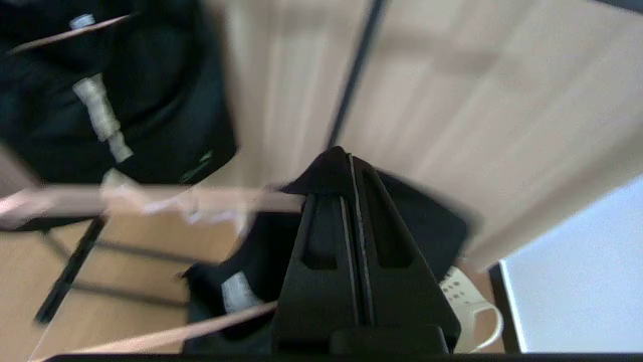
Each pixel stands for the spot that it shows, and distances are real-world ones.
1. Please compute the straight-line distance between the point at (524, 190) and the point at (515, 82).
46.4 centimeters
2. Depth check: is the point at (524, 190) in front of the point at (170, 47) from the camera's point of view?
no
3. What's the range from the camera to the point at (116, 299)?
114.2 centimeters
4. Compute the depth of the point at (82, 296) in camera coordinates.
112.5 centimeters
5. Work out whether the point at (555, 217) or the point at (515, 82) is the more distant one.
the point at (555, 217)
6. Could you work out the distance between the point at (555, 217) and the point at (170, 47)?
126.2 centimeters
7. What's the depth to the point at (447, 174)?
103.2 centimeters
